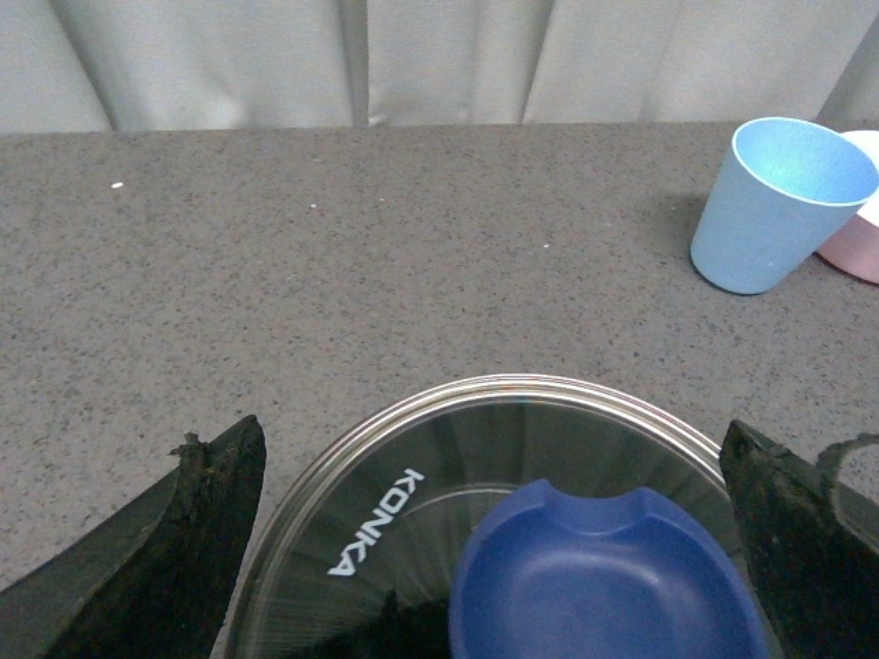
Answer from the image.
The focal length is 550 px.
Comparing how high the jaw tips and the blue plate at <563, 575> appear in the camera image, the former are higher.
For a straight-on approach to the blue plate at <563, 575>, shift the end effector 1.6 centimeters to the right and 3.3 centimeters down.
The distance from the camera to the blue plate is 11.4 centimeters.
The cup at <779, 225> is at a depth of 28.7 centimeters.
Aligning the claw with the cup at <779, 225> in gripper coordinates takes 17.0 centimeters to the right and 2.5 centimeters down.
